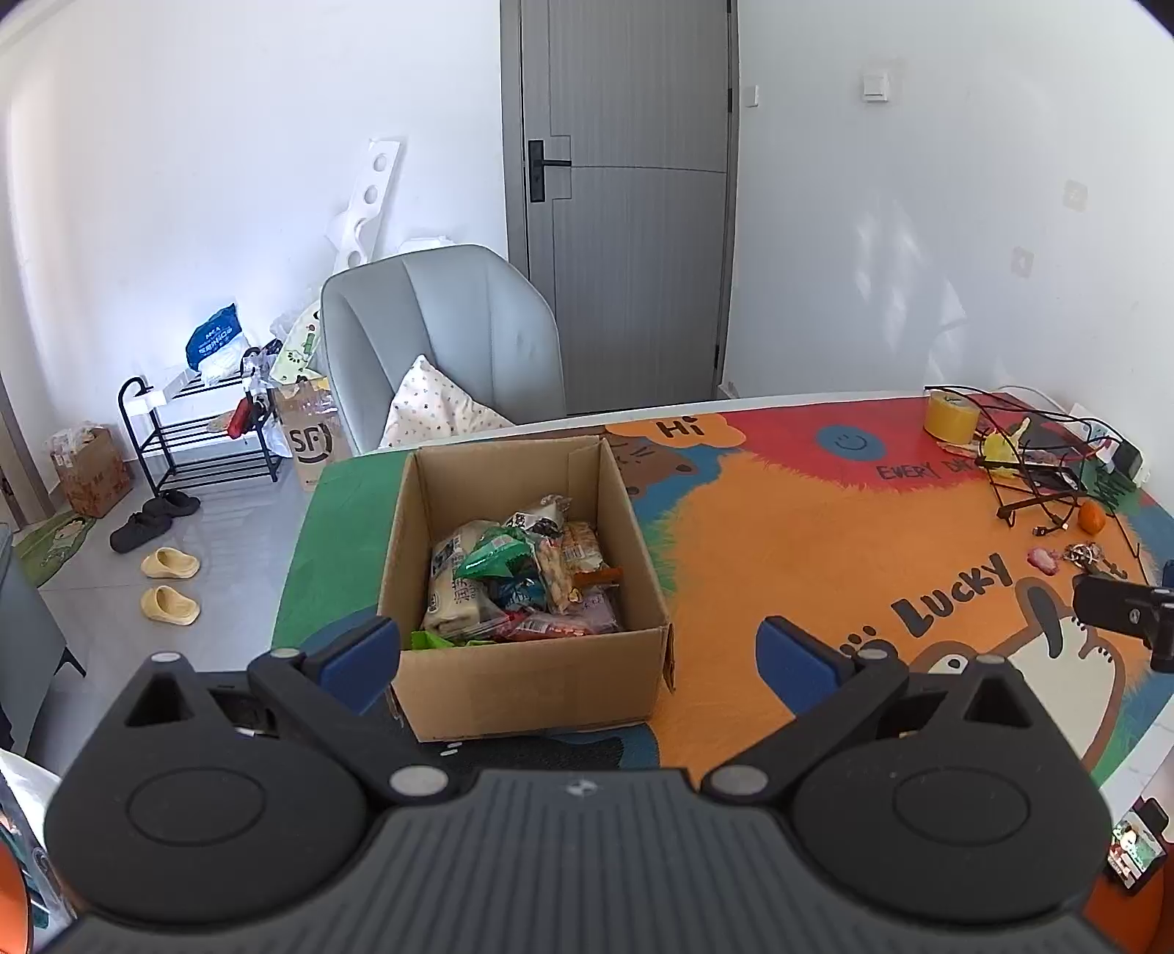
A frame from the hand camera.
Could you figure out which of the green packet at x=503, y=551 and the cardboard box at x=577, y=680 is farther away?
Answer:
The green packet, it's more distant.
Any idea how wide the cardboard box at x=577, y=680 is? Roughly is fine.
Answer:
Close to 6 in.
